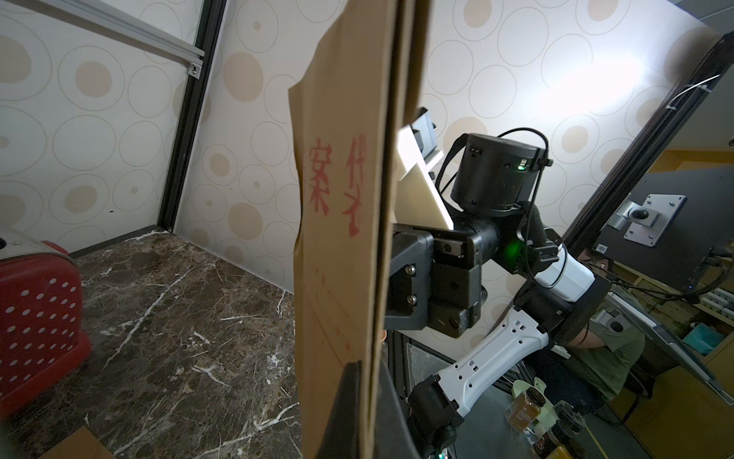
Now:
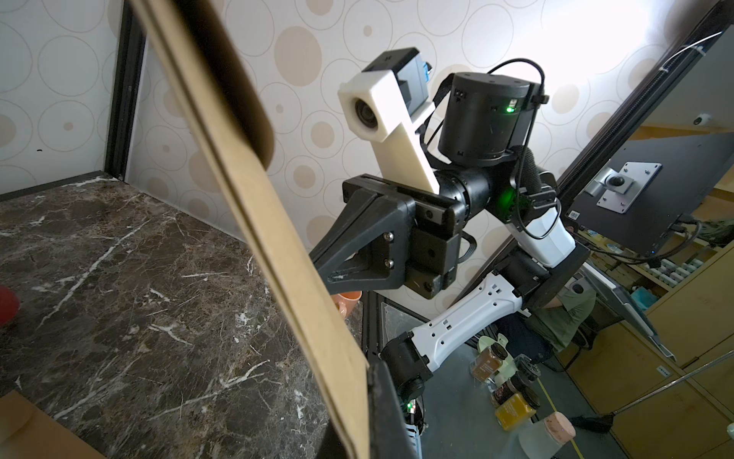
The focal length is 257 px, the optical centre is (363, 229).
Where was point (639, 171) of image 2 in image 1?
[663, 203]
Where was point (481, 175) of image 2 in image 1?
[491, 226]
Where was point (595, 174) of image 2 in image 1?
[615, 208]
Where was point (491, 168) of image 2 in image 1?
[500, 220]
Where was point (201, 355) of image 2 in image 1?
[237, 397]
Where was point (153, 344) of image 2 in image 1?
[196, 384]
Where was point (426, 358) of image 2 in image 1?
[455, 403]
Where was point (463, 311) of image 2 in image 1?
[489, 350]
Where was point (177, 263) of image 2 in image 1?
[217, 307]
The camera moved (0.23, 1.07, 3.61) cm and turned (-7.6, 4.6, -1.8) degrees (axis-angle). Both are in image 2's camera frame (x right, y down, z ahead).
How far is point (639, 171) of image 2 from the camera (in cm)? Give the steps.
Same point in image 1: (663, 203)
Lens distortion: small
Corrected for the turn = (663, 203) rotated by (7.6, -4.6, 1.8) degrees = (624, 180)
Disparity in x = 624 - 639 = -15 px
Pixels from centre = 624 - 363 = 261 px
Depth = (focal length * move right - pixels from centre * move ahead) / disparity = (257 * 0.23 - 261 * 3.61) / (-15) = (59.11 - 942.21) / (-15) = -883.1 / (-15) = 58.9 cm
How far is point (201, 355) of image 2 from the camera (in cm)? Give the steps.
Same point in image 1: (237, 397)
Lens distortion: small, but non-square pixels can throw off triangulation
Estimated depth ~ 41.0 cm
